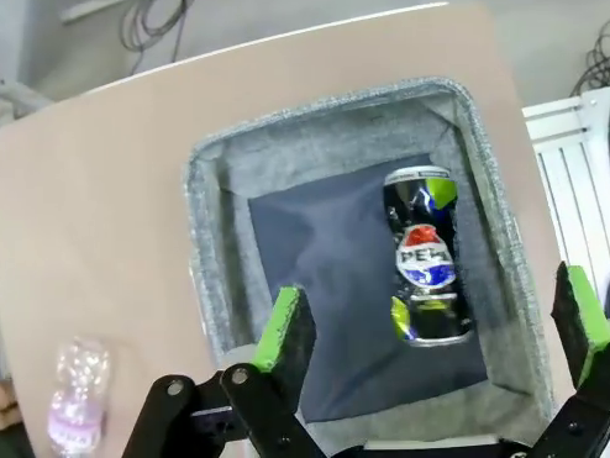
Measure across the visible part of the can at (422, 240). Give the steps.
Actual size: about 13.2 cm
Opposite edges: (413, 167), (435, 345)
Size in the image = sqrt((435 - 413)^2 + (345 - 167)^2) = 179 px
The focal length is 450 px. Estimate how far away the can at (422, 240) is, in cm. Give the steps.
Depth = focal length * actual size / size in the image = 450 * 13.2 / 179 = 33.2 cm
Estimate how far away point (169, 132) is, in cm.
40.3
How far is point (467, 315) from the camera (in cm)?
31.1
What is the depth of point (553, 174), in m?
0.494
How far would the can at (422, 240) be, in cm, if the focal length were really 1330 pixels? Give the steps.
Depth = focal length * actual size / size in the image = 1330 * 13.2 / 179 = 98.1 cm
